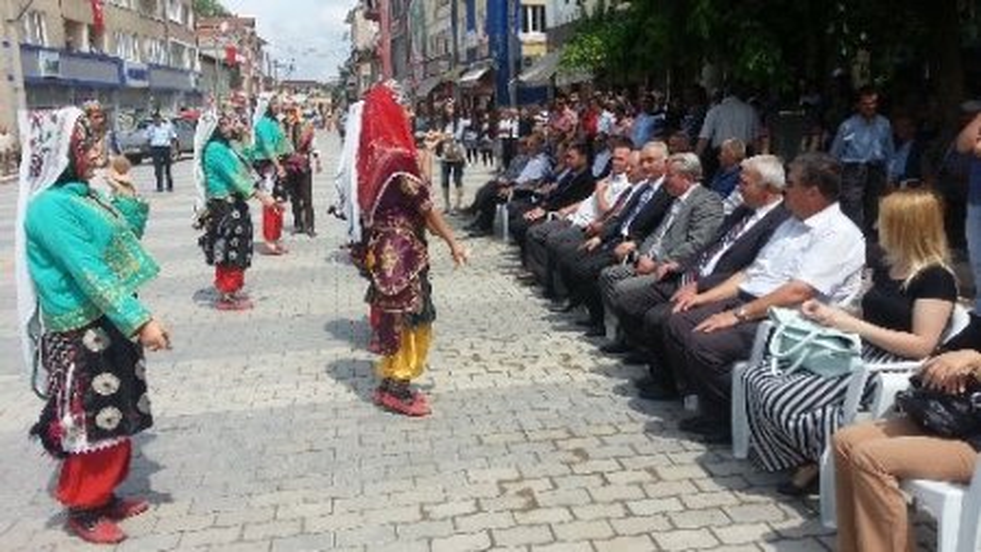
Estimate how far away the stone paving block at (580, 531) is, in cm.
380.3
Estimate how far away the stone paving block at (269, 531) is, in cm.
395.7
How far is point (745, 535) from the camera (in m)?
3.727
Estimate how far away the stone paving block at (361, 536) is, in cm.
384.4
